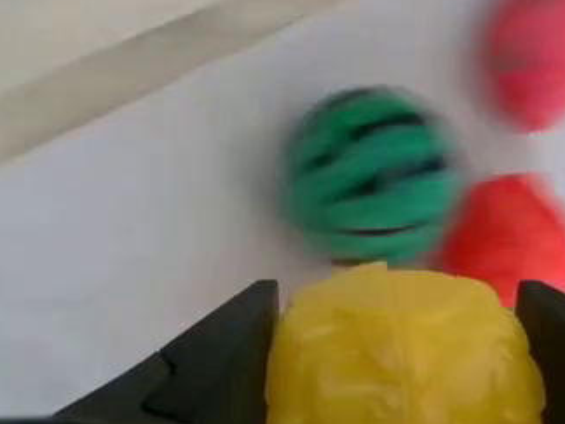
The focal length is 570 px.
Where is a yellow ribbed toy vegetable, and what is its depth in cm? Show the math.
Position in the image: (407, 395)
Opposite edges: (267, 389), (543, 389)
Size in pixels = 543 - 267 = 276 px
Real size ~ 4.2 cm
Depth = focal length * real size / size in pixels = 570 * 4.2 / 276 = 8.7 cm
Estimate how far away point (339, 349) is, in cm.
8.3
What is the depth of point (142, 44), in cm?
19.3
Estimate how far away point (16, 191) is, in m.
0.180
